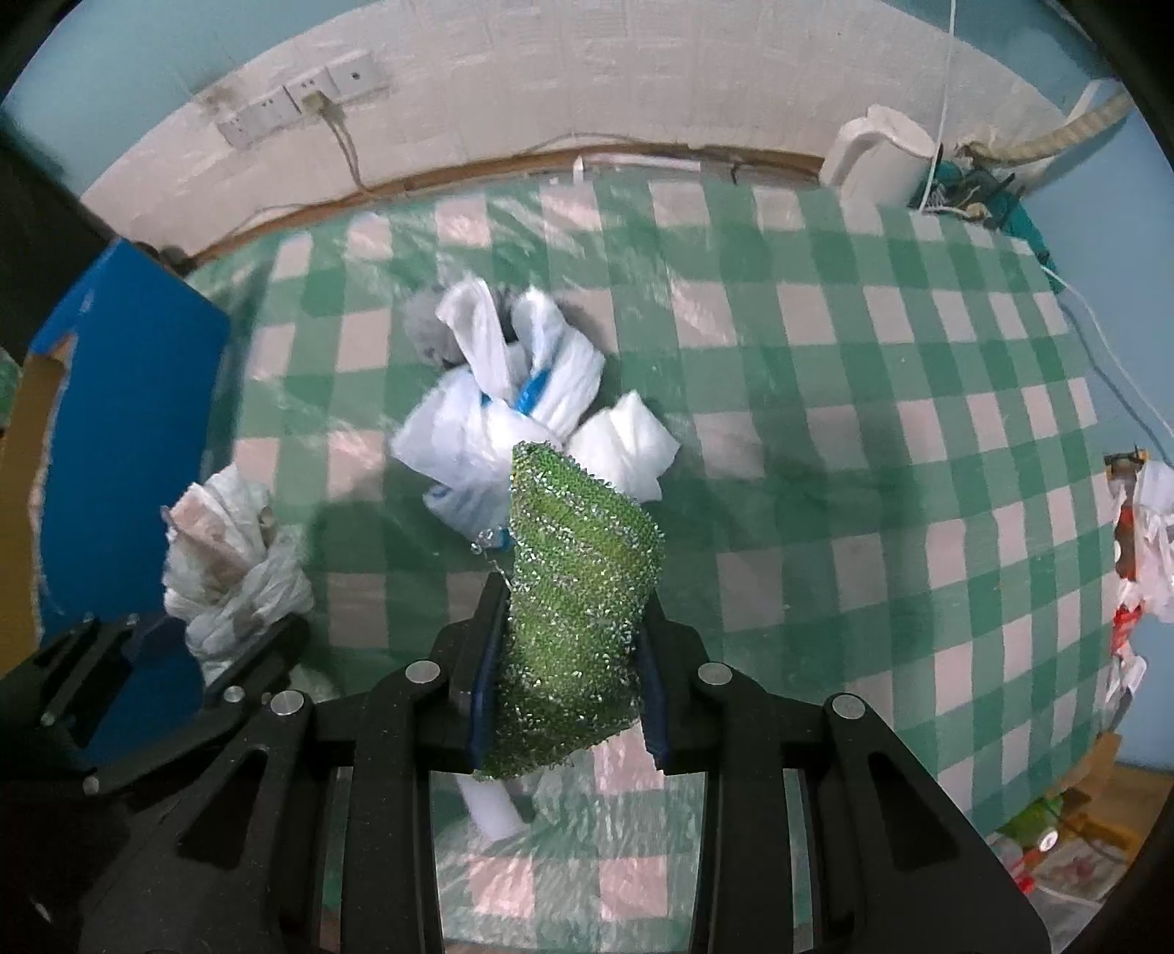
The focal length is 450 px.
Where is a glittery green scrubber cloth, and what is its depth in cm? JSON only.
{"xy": [588, 555], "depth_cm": 9.3}
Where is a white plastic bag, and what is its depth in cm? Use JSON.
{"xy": [234, 574], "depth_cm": 12.1}
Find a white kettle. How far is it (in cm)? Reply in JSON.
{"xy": [878, 157], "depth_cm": 41.1}
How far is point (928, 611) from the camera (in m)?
0.170
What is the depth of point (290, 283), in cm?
22.1
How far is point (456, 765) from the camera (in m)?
0.064
